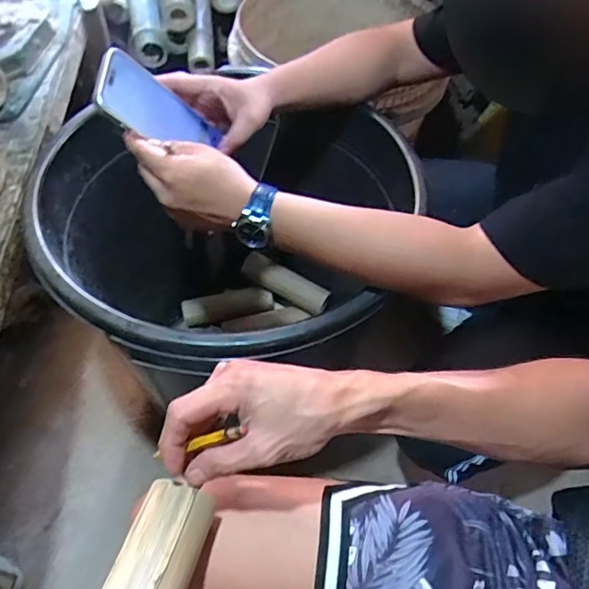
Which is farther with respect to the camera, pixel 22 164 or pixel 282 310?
pixel 282 310

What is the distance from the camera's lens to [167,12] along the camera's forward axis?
1.02 metres

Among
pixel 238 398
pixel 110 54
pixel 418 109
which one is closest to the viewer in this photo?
pixel 238 398

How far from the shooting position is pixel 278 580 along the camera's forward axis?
0.40 metres

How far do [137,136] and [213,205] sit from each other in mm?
109

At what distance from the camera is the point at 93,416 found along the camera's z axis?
1012mm

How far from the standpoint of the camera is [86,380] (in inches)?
41.65

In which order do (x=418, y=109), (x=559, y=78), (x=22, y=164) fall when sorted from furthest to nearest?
(x=418, y=109), (x=559, y=78), (x=22, y=164)

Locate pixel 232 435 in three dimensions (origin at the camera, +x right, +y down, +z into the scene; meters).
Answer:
(-0.042, 0.096, 0.349)

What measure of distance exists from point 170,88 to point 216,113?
0.06 m

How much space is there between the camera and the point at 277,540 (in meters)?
0.40

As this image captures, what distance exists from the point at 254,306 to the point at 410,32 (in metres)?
0.57

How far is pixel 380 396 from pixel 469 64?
22.98 inches

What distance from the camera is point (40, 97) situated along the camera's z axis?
0.74m

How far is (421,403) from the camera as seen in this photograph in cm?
37.6

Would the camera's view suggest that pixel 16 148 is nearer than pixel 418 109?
Yes

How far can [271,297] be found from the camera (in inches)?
41.25

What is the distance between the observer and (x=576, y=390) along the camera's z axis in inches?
15.66

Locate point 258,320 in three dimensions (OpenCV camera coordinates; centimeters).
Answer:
(-7.3, 5.3, 105.0)

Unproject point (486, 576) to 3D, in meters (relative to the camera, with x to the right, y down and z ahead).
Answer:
(0.145, 0.213, 0.391)

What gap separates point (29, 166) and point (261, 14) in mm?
655

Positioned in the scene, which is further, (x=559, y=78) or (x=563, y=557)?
(x=559, y=78)

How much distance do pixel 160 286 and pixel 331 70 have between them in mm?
523
